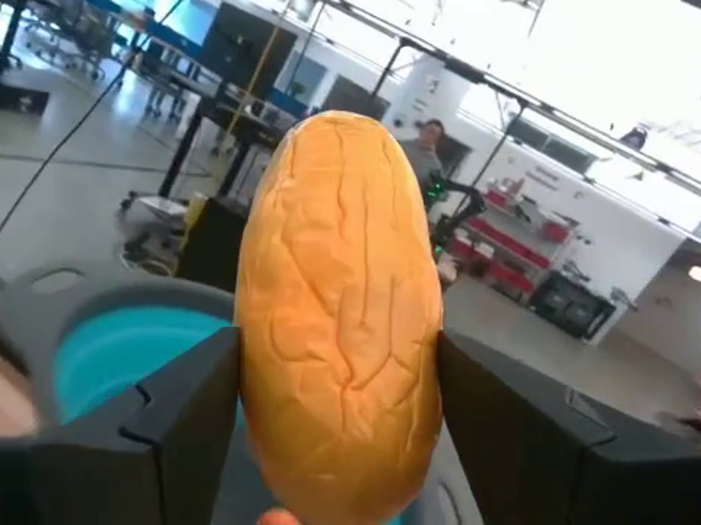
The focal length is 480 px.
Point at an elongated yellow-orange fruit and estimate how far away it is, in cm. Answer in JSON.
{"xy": [338, 296], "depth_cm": 9.6}
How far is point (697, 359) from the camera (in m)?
4.542
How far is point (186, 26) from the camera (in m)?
3.645
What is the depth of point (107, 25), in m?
4.424
